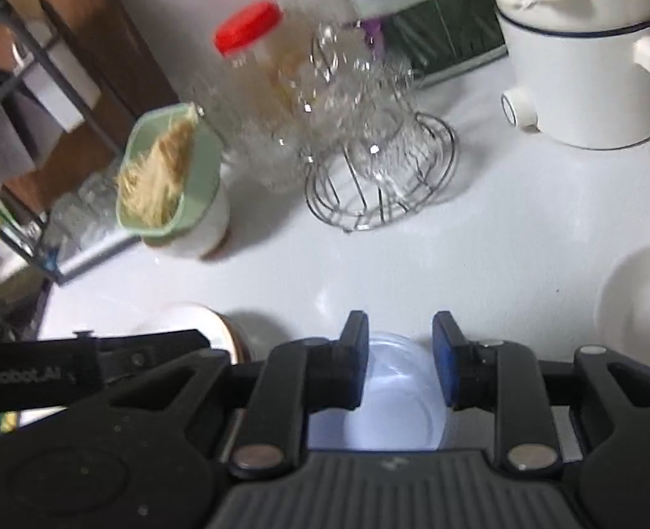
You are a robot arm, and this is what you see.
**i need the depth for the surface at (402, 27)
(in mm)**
roughly 474 millimeters

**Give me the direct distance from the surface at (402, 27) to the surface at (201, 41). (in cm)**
roughly 28.2 centimeters

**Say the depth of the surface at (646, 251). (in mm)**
roughly 257 millimeters

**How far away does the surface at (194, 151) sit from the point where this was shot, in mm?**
roughly 436 millimeters

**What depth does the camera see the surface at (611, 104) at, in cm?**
roughly 31.6 centimeters

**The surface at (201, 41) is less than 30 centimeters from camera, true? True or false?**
false

